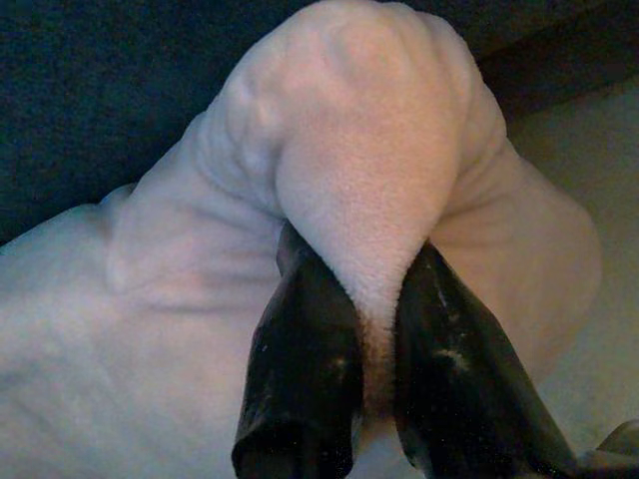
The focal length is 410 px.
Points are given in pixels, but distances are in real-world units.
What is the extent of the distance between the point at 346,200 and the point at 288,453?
4.0 centimetres

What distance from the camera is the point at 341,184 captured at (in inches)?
2.69

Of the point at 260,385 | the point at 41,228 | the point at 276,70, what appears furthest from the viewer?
the point at 41,228

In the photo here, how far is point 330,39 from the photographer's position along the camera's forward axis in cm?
7.8

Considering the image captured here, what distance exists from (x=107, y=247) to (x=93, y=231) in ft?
0.04

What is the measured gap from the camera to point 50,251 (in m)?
0.14

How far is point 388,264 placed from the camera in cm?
6.5

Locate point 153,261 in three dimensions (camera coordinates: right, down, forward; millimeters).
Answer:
(-50, 9, 121)

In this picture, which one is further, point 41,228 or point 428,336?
point 41,228

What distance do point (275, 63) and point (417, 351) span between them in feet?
0.21

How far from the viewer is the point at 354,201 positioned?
6.7 cm

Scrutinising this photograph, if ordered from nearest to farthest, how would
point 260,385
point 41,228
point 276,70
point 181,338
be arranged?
1. point 260,385
2. point 276,70
3. point 181,338
4. point 41,228

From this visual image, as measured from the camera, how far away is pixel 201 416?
0.356ft

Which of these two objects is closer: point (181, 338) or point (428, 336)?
point (428, 336)

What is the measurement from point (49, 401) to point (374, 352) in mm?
124

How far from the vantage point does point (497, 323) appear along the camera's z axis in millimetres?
63

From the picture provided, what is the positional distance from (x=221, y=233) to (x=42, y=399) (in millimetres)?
85

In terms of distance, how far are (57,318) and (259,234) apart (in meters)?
0.07

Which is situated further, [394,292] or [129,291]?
[129,291]

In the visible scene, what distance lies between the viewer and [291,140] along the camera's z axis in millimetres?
77

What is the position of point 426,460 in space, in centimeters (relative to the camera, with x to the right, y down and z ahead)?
(1.7, 3.6, 6.3)

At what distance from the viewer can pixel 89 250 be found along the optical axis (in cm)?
13.3

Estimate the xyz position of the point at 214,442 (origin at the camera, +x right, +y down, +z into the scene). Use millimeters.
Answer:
(-28, 57, 107)
